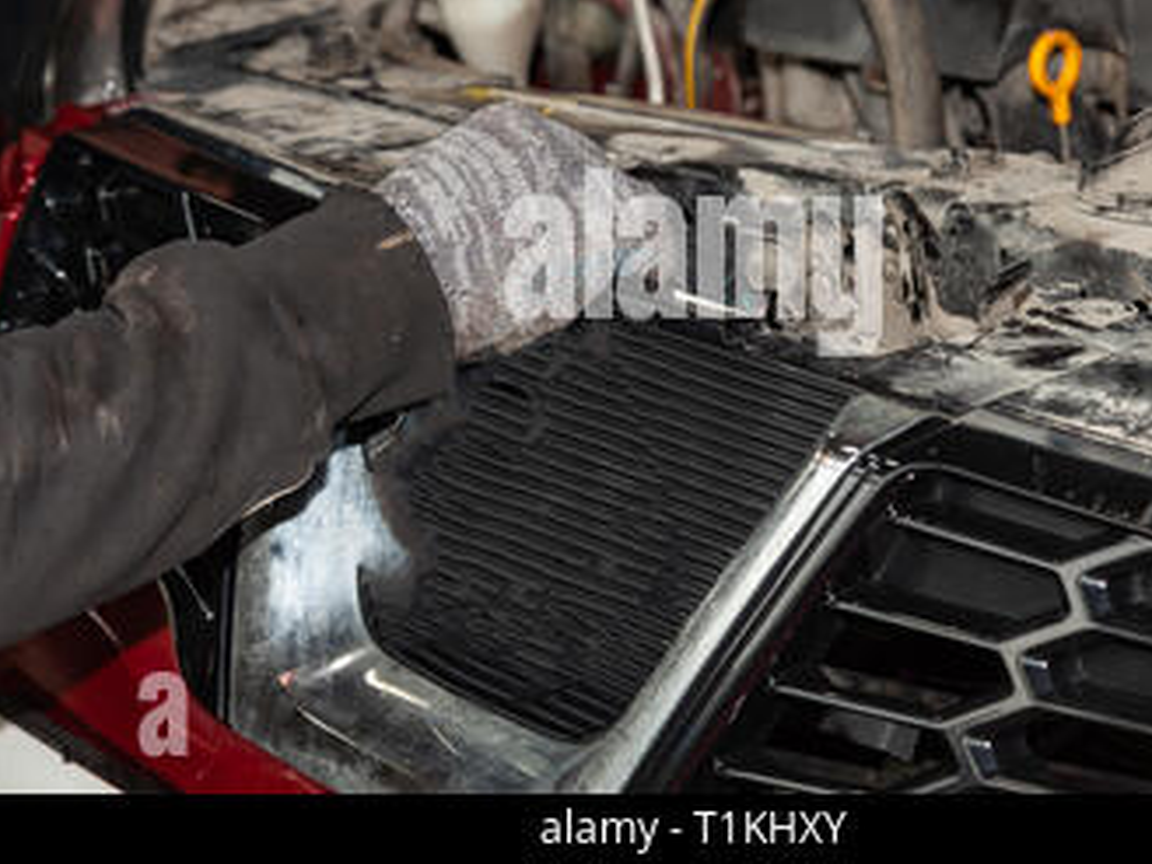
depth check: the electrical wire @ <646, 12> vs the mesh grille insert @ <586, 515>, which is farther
electrical wire

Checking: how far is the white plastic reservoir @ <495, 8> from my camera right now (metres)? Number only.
1.731

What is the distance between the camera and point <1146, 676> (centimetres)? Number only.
112.8

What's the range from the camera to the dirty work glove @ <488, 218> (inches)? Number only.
49.6

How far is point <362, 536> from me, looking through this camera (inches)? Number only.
51.4

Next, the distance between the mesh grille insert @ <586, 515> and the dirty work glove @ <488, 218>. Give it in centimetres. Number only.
14.7

